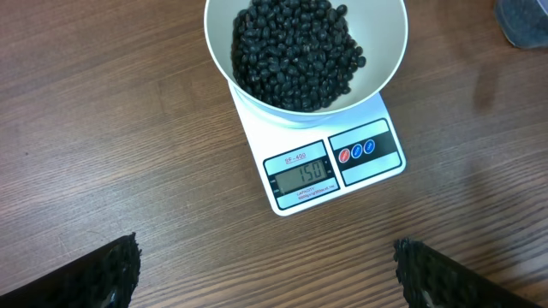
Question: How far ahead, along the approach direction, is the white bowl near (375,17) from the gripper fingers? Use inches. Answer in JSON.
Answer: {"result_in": 8.8}

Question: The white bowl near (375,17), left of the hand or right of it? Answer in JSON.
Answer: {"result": "right"}

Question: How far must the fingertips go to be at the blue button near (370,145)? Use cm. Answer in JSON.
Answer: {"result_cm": 22.9}

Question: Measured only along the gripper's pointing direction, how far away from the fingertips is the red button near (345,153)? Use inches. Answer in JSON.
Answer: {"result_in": 7.6}

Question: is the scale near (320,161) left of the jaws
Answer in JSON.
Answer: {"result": false}

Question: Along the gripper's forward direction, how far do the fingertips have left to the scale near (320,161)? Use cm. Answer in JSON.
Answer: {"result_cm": 18.8}

